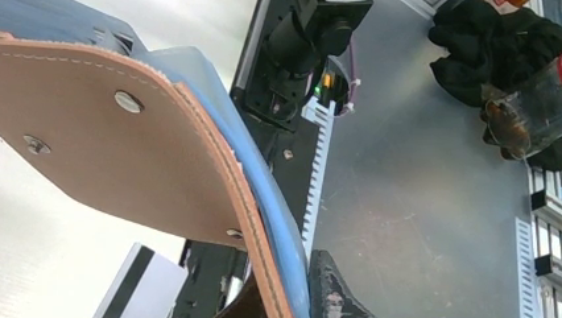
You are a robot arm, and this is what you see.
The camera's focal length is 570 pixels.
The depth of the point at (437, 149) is 79 centimeters.
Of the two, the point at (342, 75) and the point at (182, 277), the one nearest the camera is the point at (182, 277).
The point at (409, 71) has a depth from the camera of 83 centimeters.
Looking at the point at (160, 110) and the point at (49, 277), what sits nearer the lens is the point at (160, 110).
